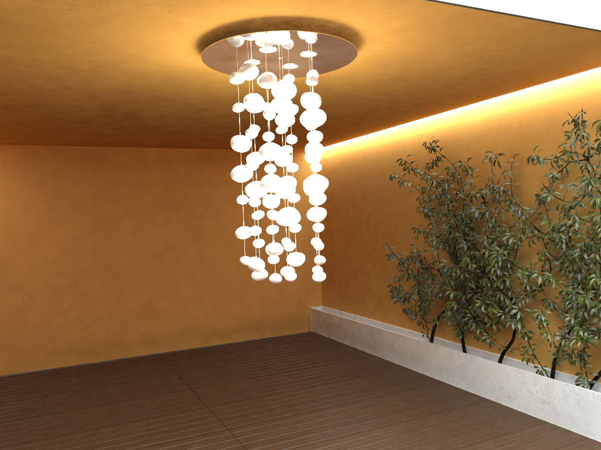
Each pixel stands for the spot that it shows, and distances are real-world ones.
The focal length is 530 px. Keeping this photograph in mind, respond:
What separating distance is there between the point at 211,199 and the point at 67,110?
3.25 m

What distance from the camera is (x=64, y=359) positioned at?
7.19m

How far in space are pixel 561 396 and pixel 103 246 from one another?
589cm

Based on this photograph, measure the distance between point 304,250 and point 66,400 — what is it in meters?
4.27

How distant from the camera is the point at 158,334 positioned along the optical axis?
305 inches

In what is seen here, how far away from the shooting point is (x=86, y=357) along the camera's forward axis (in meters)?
7.31

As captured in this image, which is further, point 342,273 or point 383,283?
point 342,273

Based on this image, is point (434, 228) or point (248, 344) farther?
point (248, 344)

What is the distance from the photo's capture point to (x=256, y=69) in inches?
127

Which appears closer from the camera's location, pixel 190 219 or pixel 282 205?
pixel 190 219

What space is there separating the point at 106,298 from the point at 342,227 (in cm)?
360

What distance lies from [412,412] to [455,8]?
11.9ft

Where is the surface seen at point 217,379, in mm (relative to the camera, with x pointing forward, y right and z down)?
(6281, -981, 1837)

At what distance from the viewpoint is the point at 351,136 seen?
742 cm

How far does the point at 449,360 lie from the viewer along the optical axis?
578 cm

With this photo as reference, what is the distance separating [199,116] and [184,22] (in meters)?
2.67

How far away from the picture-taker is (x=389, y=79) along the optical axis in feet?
14.3

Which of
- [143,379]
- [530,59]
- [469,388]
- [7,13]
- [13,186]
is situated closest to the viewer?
[7,13]

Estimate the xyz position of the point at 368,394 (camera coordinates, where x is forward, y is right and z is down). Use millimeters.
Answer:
(5570, 718, 1779)

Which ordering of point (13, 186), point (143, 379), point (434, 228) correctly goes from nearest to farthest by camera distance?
point (434, 228) → point (143, 379) → point (13, 186)

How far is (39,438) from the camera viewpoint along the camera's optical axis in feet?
15.5

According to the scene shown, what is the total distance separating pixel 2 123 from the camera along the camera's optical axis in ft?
18.2

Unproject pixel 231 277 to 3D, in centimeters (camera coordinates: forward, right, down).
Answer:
(823, -107, 81)
